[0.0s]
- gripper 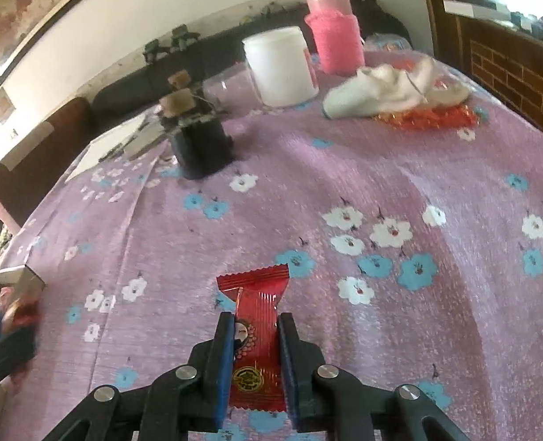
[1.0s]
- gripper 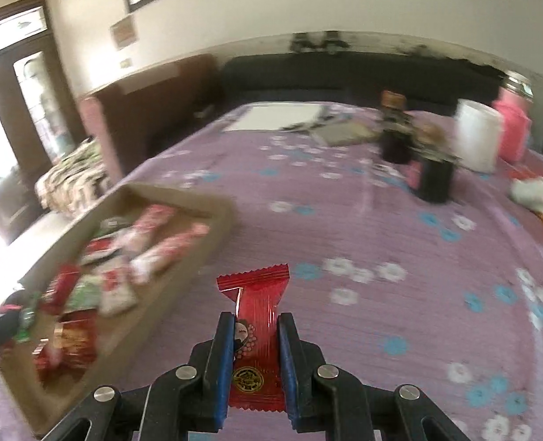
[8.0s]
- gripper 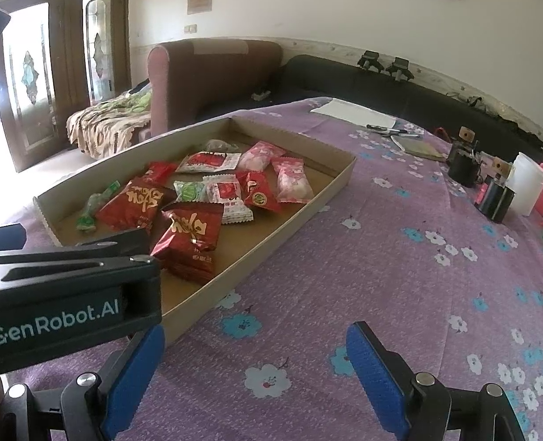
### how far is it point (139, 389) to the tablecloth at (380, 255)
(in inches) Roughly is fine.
9 inches.

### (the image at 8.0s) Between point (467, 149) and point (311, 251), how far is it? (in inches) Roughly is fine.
17 inches.

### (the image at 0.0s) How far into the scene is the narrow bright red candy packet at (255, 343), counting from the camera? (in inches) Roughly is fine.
4 inches.

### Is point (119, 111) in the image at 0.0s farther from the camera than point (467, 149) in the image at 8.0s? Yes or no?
Yes.

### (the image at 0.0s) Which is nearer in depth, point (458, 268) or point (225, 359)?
Point (225, 359).

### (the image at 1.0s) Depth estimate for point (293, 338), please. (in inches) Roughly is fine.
4 inches.

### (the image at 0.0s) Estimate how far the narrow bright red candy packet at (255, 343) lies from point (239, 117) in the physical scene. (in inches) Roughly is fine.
13 inches.

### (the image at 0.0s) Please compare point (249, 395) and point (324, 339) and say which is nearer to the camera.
Point (249, 395).

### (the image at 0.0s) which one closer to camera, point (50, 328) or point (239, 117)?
Point (50, 328).

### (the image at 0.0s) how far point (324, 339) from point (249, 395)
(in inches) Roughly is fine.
2 inches.

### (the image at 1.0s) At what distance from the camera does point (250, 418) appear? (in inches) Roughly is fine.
6 inches.

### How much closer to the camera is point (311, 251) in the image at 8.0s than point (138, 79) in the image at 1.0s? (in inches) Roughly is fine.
39 inches.

